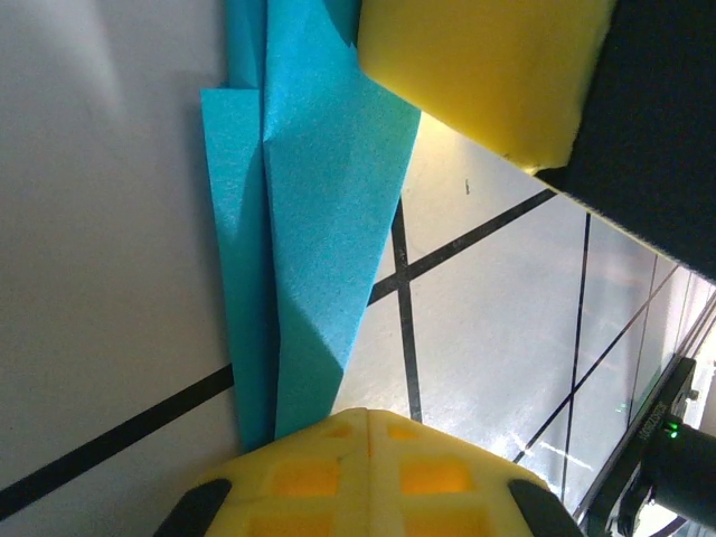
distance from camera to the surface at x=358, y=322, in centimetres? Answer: 8.6 centimetres
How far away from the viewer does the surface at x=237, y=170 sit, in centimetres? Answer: 6.3 centimetres
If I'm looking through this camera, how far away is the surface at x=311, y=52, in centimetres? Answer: 6.6 centimetres
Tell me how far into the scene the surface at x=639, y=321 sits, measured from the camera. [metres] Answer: 0.250 metres
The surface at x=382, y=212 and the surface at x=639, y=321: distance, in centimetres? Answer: 23.2 centimetres
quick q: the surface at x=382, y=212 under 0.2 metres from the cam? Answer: yep
